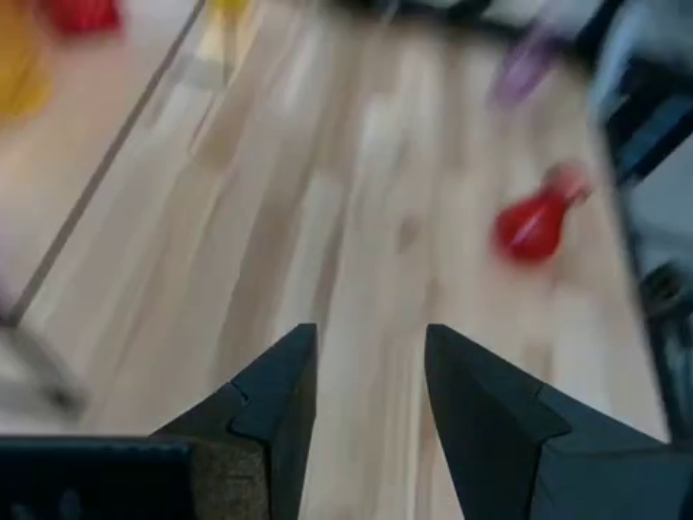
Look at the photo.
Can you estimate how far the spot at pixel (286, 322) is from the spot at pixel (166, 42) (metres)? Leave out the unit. 0.242
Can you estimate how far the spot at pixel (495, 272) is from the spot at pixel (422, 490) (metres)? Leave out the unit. 0.227
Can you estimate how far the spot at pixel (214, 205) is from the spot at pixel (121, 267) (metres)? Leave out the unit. 0.105
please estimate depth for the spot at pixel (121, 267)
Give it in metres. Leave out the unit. 0.402
